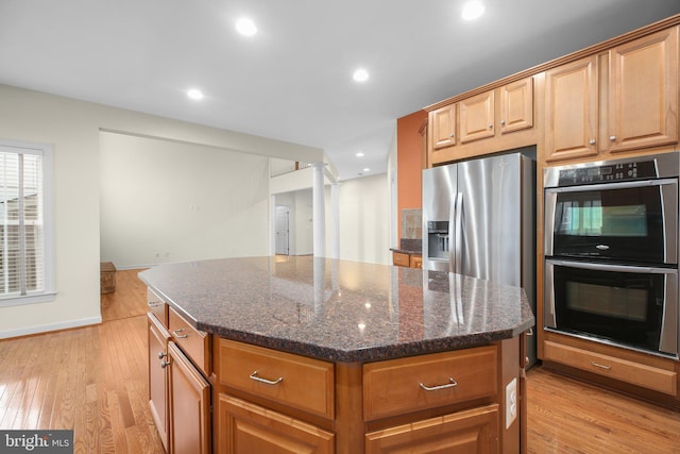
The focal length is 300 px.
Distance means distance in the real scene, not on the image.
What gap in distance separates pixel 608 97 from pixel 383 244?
668 centimetres

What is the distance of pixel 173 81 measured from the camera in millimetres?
2977

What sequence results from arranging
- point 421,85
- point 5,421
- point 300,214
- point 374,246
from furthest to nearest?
point 300,214
point 374,246
point 421,85
point 5,421

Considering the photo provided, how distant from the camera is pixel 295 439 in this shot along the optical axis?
748 mm

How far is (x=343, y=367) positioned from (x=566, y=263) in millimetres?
2073

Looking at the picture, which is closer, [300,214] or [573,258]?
[573,258]

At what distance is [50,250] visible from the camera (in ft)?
10.5

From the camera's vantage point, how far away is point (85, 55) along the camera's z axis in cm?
252

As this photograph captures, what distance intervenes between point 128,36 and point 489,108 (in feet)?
9.41

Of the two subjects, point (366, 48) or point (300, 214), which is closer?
point (366, 48)

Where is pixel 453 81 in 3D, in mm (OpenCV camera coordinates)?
(1127, -1449, 3006)

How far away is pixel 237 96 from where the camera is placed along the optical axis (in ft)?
11.0

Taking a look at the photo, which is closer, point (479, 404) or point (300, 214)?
point (479, 404)

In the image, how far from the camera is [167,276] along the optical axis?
5.35 feet

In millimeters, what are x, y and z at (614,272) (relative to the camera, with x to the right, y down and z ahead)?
(1702, 283, 1871)

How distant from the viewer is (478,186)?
7.83 feet

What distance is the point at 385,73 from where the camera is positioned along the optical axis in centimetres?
287

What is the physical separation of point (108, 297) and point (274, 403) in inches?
225

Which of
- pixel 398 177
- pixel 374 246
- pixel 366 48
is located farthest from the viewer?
pixel 374 246

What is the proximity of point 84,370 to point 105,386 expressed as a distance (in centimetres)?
44

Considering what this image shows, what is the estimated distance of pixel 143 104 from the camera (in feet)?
11.6

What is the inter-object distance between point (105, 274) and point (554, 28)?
22.5 ft

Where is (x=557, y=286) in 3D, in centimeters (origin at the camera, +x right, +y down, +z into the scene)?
(153, 42, 212)
